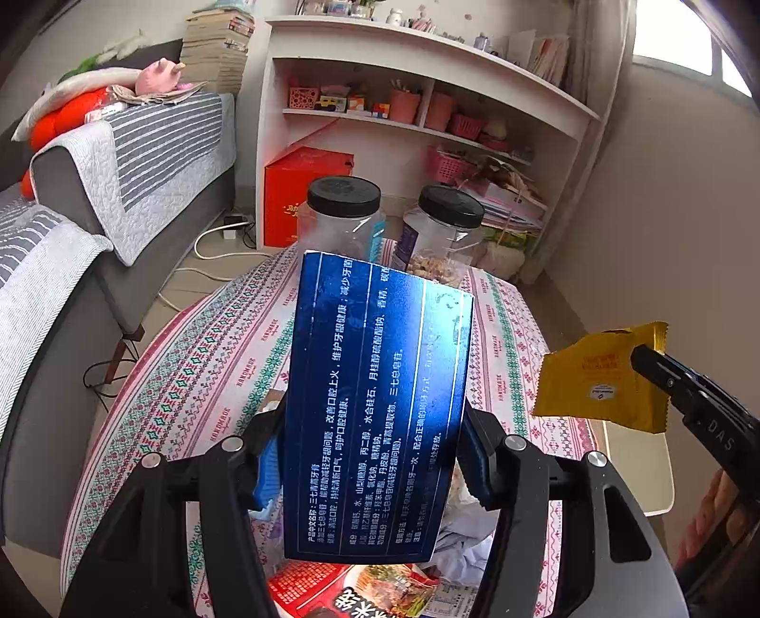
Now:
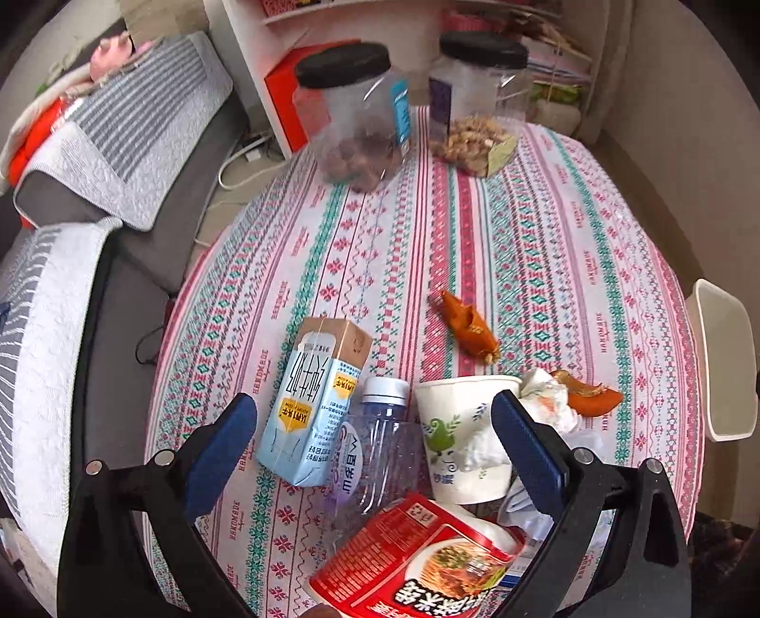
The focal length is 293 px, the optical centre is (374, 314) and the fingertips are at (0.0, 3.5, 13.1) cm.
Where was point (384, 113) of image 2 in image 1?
[362, 245]
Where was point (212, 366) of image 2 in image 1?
[176, 409]
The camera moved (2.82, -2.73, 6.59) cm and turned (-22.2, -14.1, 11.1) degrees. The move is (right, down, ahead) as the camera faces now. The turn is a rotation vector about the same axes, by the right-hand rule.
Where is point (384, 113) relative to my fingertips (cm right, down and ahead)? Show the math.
Match in image 1: (362, 245)
Lens distortion: too large to triangulate
Depth ≈ 23.7 cm
Right of the camera ≈ 1.0 cm
Down from the camera ≈ -19.6 cm
From the fingertips = (right, down, depth) - fingertips = (1.0, -19.6, 23.7) - (0.0, 3.5, 13.1) = (1.0, -23.1, 10.6) cm
Would closing now pinch that exact spot? no
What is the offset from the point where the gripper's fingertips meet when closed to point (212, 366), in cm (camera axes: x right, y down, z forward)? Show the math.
Match in image 1: (176, 409)
Lens distortion: too large to triangulate
Depth ≈ 25.1 cm
Right of the camera ≈ -15.8 cm
Down from the camera ≈ 5.1 cm
From the fingertips = (right, down, depth) - fingertips = (-15.8, 5.1, 25.1) - (0.0, 3.5, 13.1) = (-15.8, 1.6, 12.0) cm
Would closing now pinch that exact spot? no
